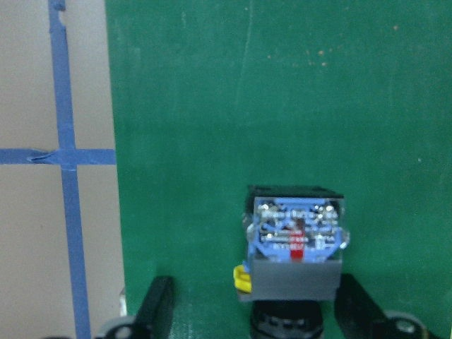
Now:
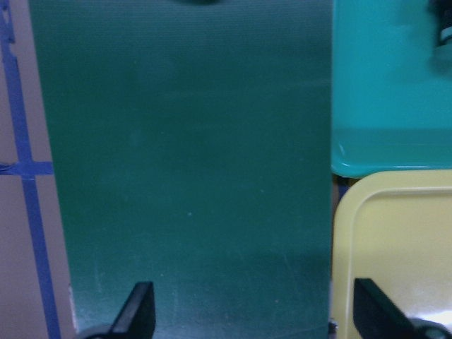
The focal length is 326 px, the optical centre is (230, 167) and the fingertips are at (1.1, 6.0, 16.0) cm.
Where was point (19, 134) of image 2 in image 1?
[62, 117]
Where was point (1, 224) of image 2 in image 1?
[35, 221]
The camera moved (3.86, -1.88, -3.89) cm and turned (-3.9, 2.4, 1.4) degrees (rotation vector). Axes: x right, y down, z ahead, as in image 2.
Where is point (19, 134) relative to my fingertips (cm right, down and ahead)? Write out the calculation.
In image 1: (62, 117)
Lens distortion: small
Without the rotation = (62, 117) rotated by (3.9, -2.4, -1.4) degrees = (41, 97)
Shift in y = 97 - 134 = -37 px
Pixels from centre = 97 - 167 = -70 px
Depth = (focal length * move down - pixels from centre * move ahead) / shift = (326 * (-1.88) - (-70) * (-3.89)) / (-37) = (-612.88 - 272.3) / (-37) = -885.18 / (-37) = 23.9 cm
Right of the camera = (x - centre x) * depth / focal length = (19 - 230) * 23.9 / 326 = -15.5 cm
Down from the camera = (y - centre y) * depth / focal length = (134 - 167) * 23.9 / 326 = -2.4 cm
From the fingertips = (right, down, depth) - fingertips = (-15.5, -2.4, 23.9) - (1.1, 6.0, 16.0) = (-16.6, -8.4, 7.9) cm
Between the fingers? no
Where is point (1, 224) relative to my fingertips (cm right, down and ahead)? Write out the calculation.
In image 1: (35, 221)
Lens distortion: small
Without the rotation = (35, 221) rotated by (3.9, -2.4, -1.4) degrees = (19, 205)
Shift in y = 205 - 224 = -19 px
Pixels from centre = 205 - 167 = 38 px
Depth = (focal length * move down - pixels from centre * move ahead) / shift = (326 * (-1.88) - 38 * (-3.89)) / (-19) = (-612.88 - (-147.82)) / (-19) = -465.06 / (-19) = 24.5 cm
Right of the camera = (x - centre x) * depth / focal length = (1 - 230) * 24.5 / 326 = -17.2 cm
Down from the camera = (y - centre y) * depth / focal length = (224 - 167) * 24.5 / 326 = 4.3 cm
From the fingertips = (right, down, depth) - fingertips = (-17.2, 4.3, 24.5) - (1.1, 6.0, 16.0) = (-18.3, -1.7, 8.5) cm
Between the fingers? no
